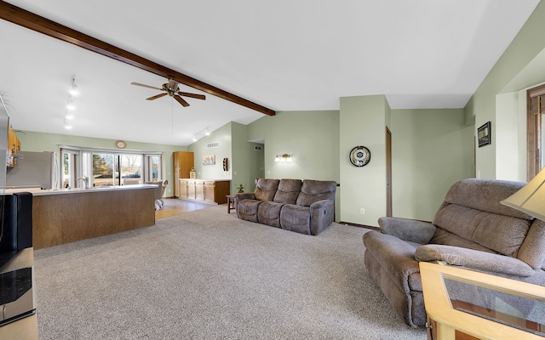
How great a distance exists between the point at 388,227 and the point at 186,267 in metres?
2.40

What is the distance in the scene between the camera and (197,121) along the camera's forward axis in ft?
21.4

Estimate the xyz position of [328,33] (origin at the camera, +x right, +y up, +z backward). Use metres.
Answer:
(0.65, 1.58, -2.31)

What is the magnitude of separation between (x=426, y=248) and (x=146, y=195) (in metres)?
4.71

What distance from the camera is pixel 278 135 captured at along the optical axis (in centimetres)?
618

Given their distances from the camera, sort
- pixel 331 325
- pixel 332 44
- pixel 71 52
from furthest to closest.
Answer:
pixel 71 52, pixel 332 44, pixel 331 325

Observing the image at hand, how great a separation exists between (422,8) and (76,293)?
4.25 m

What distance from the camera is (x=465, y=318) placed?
84 cm

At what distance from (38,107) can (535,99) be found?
850 centimetres

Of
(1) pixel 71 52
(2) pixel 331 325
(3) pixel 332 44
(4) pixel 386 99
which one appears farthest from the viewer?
(4) pixel 386 99

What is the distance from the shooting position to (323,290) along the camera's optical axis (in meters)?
1.96

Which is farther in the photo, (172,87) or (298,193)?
(298,193)

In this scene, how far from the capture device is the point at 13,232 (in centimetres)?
155

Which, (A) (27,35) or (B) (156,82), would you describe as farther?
(B) (156,82)

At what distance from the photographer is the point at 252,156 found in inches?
299

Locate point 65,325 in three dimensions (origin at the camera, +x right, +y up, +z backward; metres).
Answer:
(-1.58, -1.19, -1.53)

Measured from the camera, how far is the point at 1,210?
4.80ft

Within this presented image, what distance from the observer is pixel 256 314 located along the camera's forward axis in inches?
64.1

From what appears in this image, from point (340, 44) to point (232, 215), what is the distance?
430 centimetres

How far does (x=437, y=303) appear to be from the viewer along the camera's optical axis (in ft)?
2.99

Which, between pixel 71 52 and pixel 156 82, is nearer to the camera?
pixel 71 52

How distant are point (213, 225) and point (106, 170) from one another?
592 cm

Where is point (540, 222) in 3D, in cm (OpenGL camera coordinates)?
(173, -34, -129)
